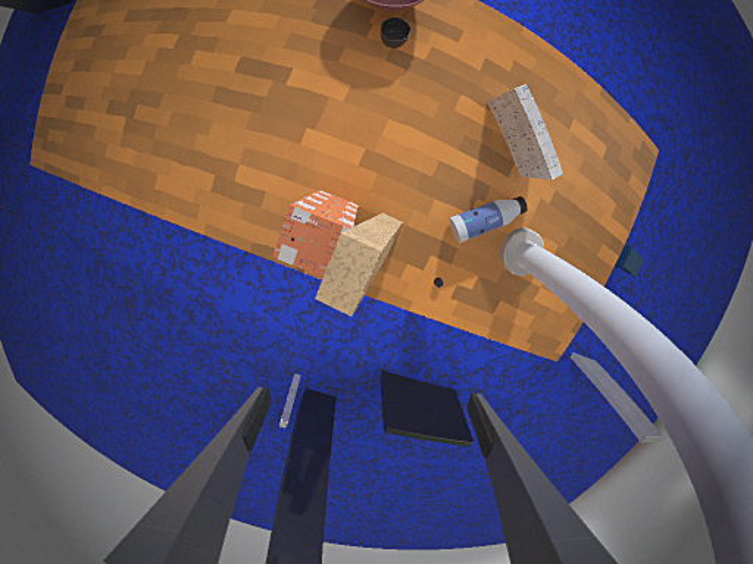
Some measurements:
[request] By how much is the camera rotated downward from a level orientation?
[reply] 68°
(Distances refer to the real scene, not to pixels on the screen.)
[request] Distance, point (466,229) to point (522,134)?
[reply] 18.0 cm
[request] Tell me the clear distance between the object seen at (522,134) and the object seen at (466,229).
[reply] 3.6 cm
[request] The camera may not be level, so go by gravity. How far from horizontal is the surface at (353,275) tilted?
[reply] 12°
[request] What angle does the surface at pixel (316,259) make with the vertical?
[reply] 90°
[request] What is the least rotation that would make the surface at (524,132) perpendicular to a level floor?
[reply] 0°
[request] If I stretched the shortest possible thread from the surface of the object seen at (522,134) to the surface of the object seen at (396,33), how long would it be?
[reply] 16.7 cm
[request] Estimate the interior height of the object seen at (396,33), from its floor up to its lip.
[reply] 3.3 cm
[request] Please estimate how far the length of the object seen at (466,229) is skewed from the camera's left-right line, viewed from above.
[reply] 22°
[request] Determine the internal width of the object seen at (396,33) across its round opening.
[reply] 4.5 cm
